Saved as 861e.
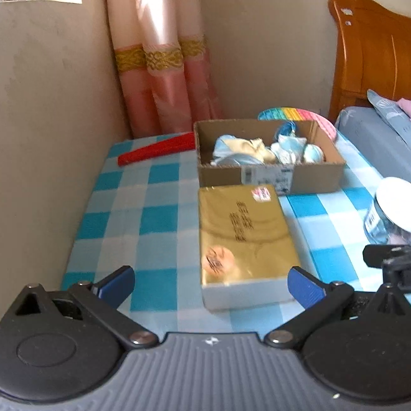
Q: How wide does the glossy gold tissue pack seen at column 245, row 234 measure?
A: ~9.3 centimeters
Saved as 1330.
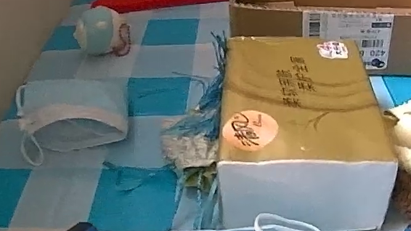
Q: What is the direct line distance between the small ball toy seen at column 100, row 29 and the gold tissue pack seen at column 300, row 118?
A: ~23.8 centimeters
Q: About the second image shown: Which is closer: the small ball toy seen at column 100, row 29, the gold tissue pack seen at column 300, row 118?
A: The gold tissue pack
